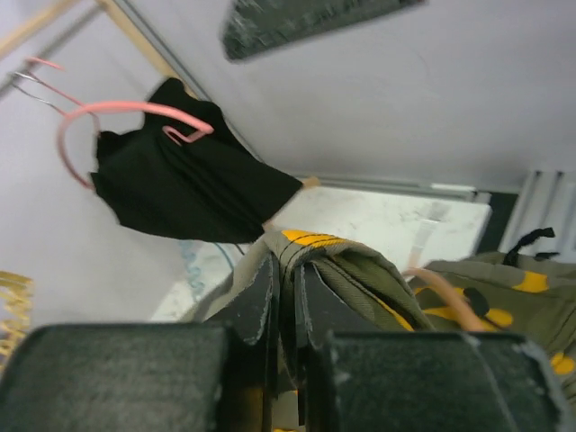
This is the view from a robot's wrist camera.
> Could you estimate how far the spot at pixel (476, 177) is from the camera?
67.0 cm.
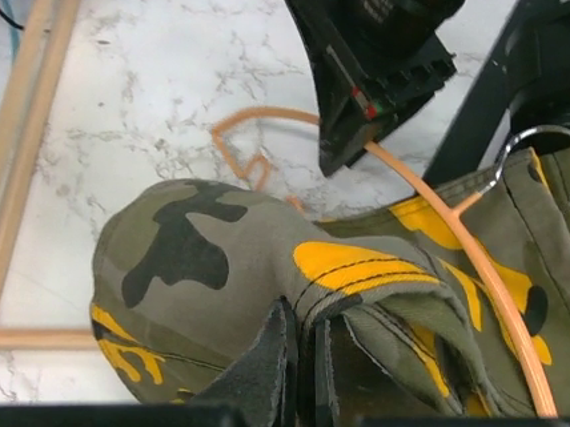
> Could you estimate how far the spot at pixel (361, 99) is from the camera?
29.5 cm.
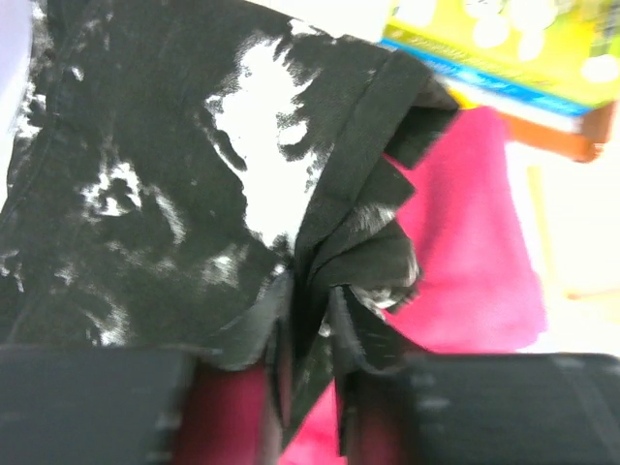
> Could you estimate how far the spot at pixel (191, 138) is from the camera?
14.7 cm.
